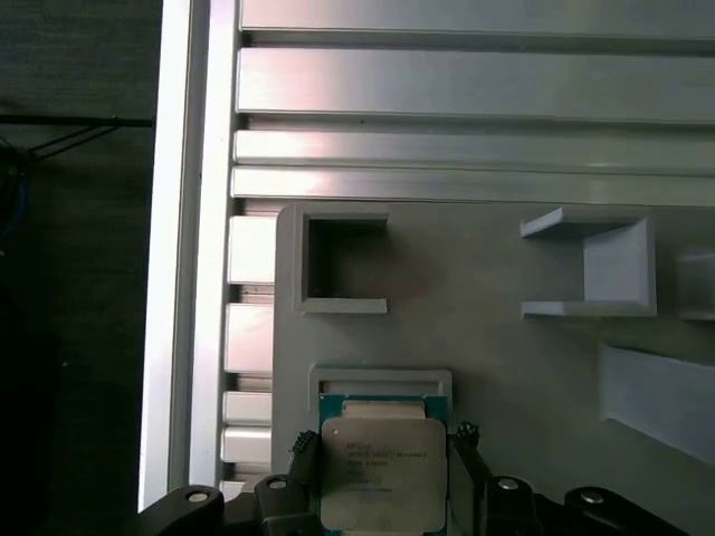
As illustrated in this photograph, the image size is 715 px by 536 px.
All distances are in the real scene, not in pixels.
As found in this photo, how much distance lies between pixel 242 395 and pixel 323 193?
10.0cm

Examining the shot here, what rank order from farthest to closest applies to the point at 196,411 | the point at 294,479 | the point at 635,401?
1. the point at 196,411
2. the point at 635,401
3. the point at 294,479

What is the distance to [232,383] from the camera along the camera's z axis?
20.4cm

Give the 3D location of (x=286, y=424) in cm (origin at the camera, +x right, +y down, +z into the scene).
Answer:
(-3.0, 6.6, 19.3)

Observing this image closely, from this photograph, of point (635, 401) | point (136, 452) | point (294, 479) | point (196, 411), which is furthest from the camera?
point (136, 452)

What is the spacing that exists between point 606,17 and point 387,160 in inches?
4.83

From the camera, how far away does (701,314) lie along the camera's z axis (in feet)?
0.600

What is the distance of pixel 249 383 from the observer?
203 millimetres

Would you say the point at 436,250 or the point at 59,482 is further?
the point at 59,482

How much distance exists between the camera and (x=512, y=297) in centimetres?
19.4

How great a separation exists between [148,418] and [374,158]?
0.159 meters

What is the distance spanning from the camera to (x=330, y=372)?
183mm

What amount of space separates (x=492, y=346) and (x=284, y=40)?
0.567ft

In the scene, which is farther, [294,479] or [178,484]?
[178,484]

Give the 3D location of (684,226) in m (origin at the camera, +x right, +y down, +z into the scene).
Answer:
(0.146, -0.021, 0.195)

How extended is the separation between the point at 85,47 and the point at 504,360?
4.250 ft

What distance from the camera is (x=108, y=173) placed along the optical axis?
1.055 meters

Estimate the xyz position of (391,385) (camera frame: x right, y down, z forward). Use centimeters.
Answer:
(1.5, 4.6, 18.1)

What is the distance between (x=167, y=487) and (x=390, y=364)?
0.117m

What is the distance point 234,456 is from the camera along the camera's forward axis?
20.0 cm

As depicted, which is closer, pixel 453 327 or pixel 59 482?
pixel 453 327

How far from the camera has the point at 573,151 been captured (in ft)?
0.667

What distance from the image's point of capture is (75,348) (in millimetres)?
1032
